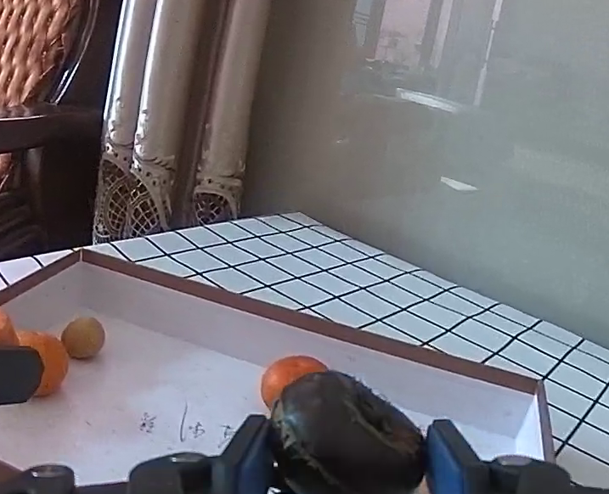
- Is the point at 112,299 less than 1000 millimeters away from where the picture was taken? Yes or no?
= yes
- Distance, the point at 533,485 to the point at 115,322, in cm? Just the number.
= 40
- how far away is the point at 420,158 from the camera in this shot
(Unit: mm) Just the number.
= 700
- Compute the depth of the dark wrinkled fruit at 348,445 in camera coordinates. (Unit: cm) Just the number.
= 13
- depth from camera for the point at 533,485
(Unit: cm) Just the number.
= 8
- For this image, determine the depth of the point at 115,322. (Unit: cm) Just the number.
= 44
